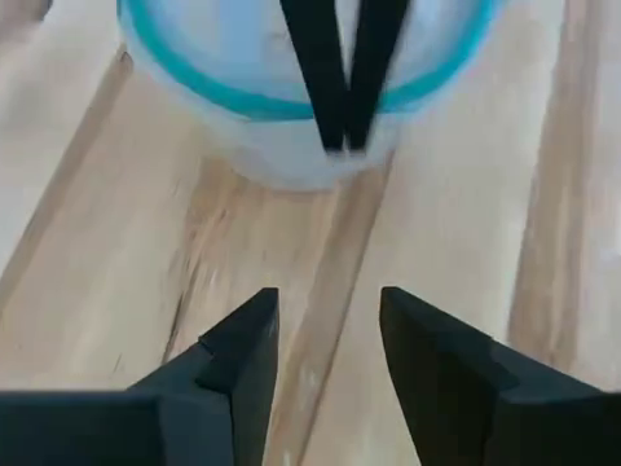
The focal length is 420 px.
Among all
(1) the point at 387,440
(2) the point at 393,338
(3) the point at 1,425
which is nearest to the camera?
(3) the point at 1,425

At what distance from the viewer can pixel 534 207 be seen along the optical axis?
22.5 centimetres

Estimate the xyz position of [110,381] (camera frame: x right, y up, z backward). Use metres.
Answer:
(-0.089, -0.066, -0.181)

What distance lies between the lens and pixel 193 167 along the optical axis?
21.7 cm

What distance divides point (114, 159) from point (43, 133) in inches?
1.65

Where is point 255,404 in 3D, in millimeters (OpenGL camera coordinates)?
(-10, -31, -75)

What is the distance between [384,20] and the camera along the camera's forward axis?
0.334ft

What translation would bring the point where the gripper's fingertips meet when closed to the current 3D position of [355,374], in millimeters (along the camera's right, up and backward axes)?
(14, -45, -81)

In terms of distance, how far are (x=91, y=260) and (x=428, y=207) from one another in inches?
6.72

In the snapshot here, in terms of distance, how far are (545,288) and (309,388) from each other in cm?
12.7

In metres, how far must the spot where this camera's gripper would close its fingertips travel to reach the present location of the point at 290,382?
0.092

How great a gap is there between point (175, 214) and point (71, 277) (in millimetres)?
57

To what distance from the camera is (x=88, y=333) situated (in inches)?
7.34

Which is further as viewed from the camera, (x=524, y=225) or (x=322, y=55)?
(x=524, y=225)

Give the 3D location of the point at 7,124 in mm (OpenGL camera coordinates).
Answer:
(-162, 58, -216)

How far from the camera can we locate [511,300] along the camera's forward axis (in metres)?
0.208

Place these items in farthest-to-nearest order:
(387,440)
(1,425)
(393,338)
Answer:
(387,440)
(393,338)
(1,425)

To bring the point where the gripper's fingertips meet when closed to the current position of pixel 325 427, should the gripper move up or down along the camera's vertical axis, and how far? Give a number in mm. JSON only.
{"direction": "down", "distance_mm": 66}

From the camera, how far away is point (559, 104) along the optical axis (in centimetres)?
24.8

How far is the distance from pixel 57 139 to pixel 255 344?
202 millimetres

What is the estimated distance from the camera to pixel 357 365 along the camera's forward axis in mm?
192

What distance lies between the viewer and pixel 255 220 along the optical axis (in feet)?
0.691

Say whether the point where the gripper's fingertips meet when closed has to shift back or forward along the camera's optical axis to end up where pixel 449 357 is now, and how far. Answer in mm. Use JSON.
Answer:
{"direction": "back", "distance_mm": 39}

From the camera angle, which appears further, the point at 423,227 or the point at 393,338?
the point at 423,227

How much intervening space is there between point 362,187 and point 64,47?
0.189 m

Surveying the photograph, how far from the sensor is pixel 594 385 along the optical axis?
0.198 meters

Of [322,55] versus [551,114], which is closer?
[322,55]
